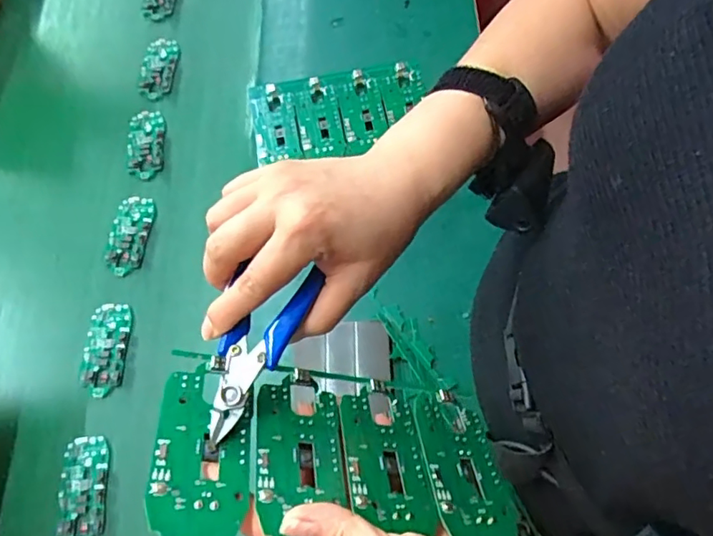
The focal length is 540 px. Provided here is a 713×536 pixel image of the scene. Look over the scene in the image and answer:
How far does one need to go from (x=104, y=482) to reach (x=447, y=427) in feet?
1.212

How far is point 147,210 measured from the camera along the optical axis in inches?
25.14

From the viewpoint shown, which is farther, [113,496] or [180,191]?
[180,191]

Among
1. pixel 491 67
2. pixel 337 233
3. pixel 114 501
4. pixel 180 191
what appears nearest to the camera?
pixel 337 233

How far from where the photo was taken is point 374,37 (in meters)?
0.724

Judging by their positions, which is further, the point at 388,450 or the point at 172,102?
the point at 172,102

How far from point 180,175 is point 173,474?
489 millimetres

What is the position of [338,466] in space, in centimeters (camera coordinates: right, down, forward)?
(-0.9, 10.3, 28.2)

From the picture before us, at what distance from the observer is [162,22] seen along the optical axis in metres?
0.743

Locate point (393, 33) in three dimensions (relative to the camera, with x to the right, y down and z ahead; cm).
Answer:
(4.9, -31.2, 72.4)

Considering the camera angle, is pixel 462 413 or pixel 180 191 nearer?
pixel 462 413

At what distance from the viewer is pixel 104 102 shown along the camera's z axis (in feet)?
2.369

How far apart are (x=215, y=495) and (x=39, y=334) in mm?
451

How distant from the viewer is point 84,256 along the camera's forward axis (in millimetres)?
625

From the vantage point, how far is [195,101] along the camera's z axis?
2.365ft

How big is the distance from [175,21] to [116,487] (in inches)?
23.41

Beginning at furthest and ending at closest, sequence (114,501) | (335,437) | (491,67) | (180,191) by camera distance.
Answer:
(180,191)
(114,501)
(491,67)
(335,437)

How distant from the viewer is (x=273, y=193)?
0.894 feet

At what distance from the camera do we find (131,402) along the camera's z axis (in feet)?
1.841

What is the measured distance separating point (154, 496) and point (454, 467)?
0.161 meters

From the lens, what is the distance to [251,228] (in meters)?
0.269

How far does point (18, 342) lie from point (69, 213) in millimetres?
158

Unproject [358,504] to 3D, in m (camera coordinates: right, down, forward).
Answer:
(0.001, 0.117, 0.269)
